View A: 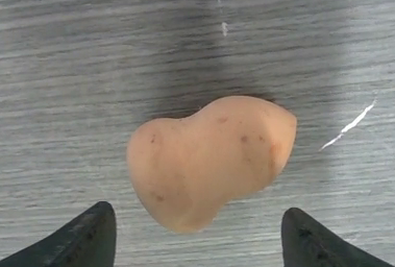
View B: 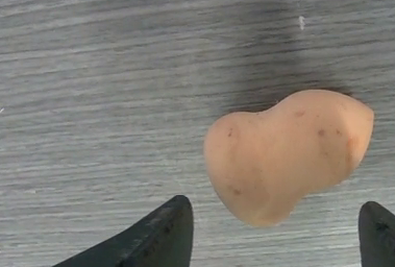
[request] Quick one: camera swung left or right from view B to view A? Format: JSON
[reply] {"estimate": "right"}
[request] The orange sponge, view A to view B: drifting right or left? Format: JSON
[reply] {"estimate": "right"}
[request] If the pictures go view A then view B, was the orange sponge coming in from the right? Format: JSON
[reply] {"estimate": "no"}
